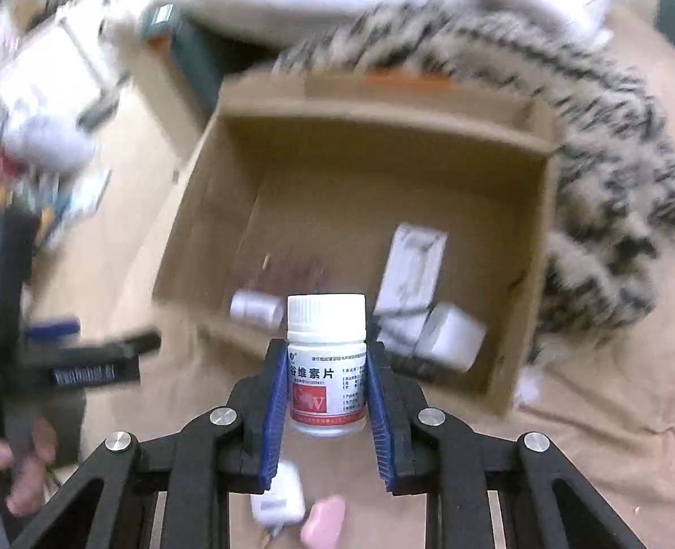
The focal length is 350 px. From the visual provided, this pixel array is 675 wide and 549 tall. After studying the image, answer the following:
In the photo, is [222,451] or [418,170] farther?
[418,170]

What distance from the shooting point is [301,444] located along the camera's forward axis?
27.9cm

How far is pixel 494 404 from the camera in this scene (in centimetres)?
22.4

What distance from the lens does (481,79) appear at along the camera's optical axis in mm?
378

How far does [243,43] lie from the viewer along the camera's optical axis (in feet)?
1.92

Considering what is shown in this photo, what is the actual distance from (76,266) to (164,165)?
57.7 cm

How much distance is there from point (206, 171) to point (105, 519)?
290 millimetres

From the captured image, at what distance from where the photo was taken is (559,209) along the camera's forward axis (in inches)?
11.34

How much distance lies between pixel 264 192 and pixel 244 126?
0.09 meters

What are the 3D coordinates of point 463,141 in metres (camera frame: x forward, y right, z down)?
(0.236, 0.095, -0.099)

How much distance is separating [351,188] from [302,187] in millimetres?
55

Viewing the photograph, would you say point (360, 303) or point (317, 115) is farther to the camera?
point (317, 115)

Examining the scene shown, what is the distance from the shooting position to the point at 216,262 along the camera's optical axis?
33.2 centimetres

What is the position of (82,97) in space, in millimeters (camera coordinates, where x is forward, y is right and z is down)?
(1881, -1958, -1350)

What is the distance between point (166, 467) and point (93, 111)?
9.442 ft

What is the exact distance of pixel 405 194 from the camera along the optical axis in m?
0.34

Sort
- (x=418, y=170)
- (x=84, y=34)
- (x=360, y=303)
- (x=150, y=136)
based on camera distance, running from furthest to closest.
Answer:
(x=84, y=34) → (x=150, y=136) → (x=418, y=170) → (x=360, y=303)

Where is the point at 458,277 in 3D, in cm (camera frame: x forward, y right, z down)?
(30.6, 11.0, 0.4)

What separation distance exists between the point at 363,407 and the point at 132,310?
1.248 feet

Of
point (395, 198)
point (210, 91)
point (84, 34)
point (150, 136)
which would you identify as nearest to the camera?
point (395, 198)

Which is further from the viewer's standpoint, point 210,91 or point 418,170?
point 210,91

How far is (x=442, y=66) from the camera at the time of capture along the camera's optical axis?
386mm

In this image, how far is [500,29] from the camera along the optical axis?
359 millimetres
